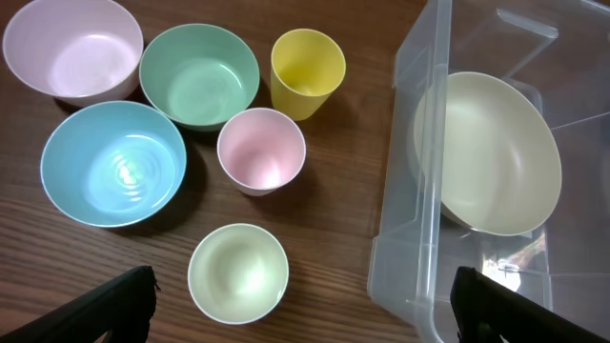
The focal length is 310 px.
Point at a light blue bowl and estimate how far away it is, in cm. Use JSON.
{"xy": [112, 165], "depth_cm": 31.5}
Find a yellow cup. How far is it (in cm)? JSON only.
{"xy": [308, 60], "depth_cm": 35.3}
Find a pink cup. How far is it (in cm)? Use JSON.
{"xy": [261, 141], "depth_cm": 33.2}
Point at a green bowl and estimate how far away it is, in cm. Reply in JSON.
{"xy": [200, 76], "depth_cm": 36.4}
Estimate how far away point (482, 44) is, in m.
0.401
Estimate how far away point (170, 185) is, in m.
0.317
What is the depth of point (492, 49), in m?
0.406
